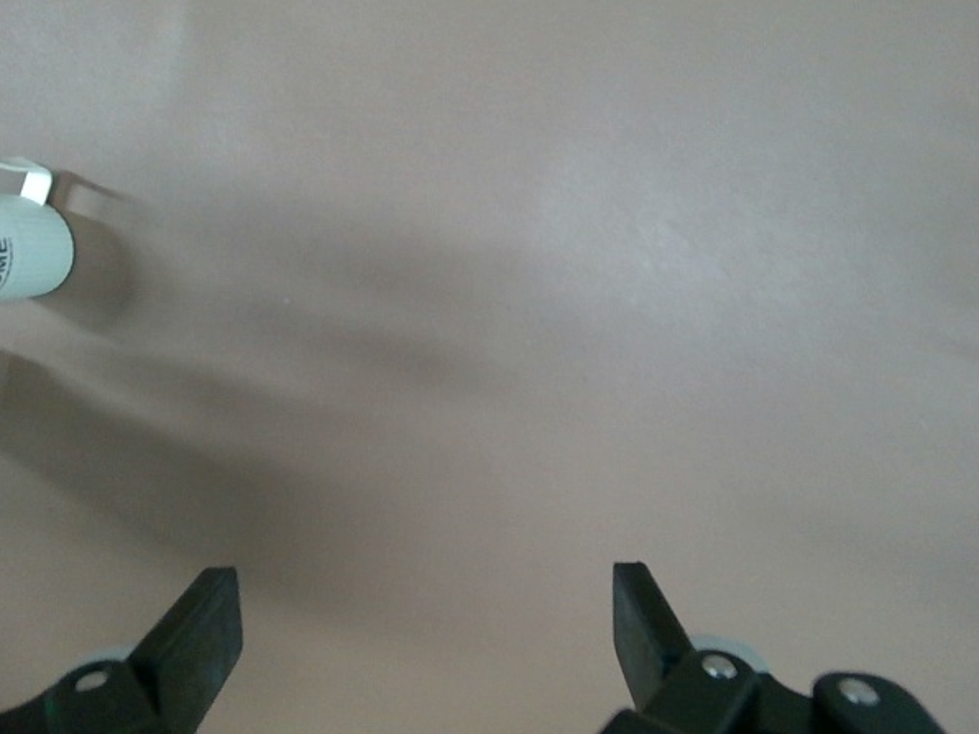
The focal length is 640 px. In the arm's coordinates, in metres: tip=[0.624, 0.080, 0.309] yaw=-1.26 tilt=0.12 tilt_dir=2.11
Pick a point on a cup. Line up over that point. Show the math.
Cup: pixel (4, 242)
Going straight down, the gripper lands at: (499, 363)
Gap right in the picture ~ -0.327 m
Gap up in the picture ~ 0.094 m
Picture right, in the arm's axes = (cos(yaw), sin(yaw)) = (cos(-1.26), sin(-1.26)) = (0.306, -0.952)
Picture up, in the arm's axes = (-sin(yaw), cos(yaw)) = (0.952, 0.306)
Move = gap right * picture right + gap up * picture up = -0.327 * (0.306, -0.952) + 0.094 * (0.952, 0.306) = (-0.011, 0.340) m
Goal = tip + move = (0.624, 0.080) + (-0.011, 0.340) = (0.613, 0.420) m
Distance to move = sqrt((-0.011)**2 + 0.340**2) = 0.340 m
Lined up to begin with (within 0.02 m)? 0.340 >= 0.02, so no
